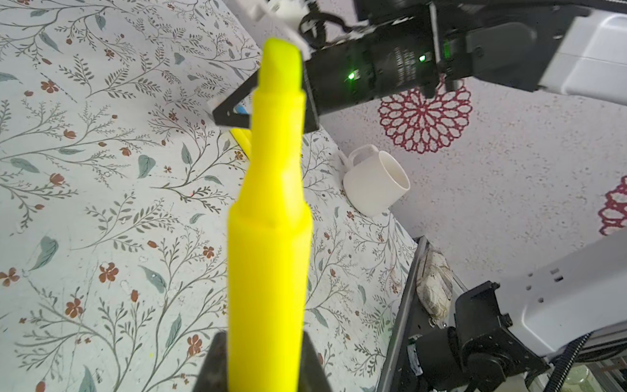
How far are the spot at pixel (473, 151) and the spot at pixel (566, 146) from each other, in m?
Straight line: 0.138 m.

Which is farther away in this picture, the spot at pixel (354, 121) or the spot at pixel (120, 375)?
The farther one is the spot at pixel (354, 121).

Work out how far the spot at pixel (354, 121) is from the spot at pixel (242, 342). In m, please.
They're about 0.732 m apart.

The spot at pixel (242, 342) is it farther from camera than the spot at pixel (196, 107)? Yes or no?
no

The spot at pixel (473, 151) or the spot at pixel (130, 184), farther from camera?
Looks like the spot at pixel (473, 151).

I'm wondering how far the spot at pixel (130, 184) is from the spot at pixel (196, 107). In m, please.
0.169 m

